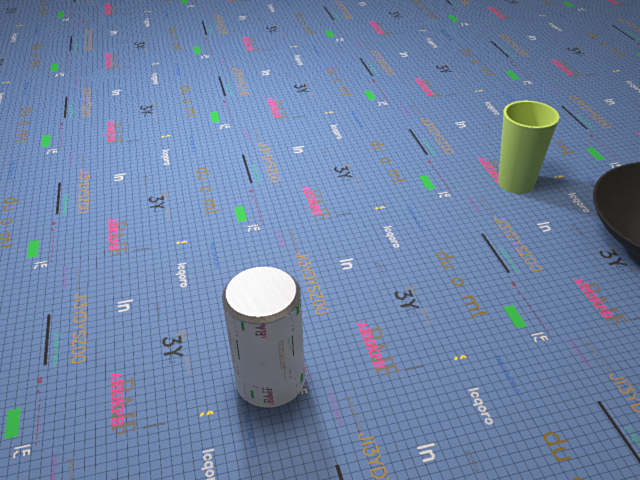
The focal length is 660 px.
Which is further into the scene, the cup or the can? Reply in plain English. Of the cup and the can, the one with the larger depth is the cup.
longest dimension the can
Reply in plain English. At its longest, the can measures roughly 131 mm.
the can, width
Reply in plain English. The breadth of the can is about 63 mm.
